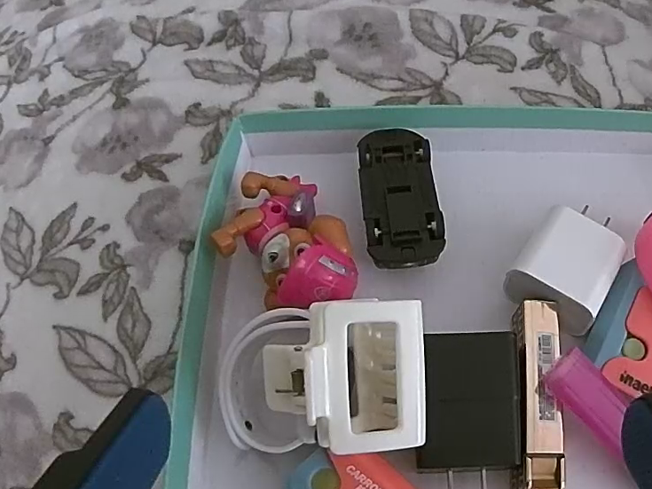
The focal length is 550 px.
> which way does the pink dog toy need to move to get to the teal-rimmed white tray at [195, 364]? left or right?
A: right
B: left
B: left
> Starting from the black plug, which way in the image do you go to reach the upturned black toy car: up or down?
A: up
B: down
A: up
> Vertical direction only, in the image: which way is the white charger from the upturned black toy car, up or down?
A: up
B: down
B: down
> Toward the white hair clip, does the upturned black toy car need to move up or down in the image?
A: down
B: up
A: down
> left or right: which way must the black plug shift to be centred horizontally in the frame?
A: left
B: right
A: left
